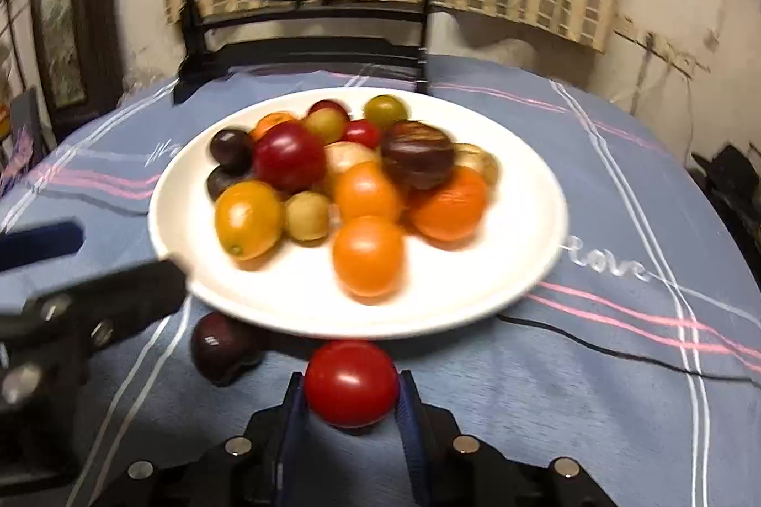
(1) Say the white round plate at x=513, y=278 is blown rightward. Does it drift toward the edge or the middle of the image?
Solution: The edge.
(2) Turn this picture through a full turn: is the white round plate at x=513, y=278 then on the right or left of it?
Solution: Right.
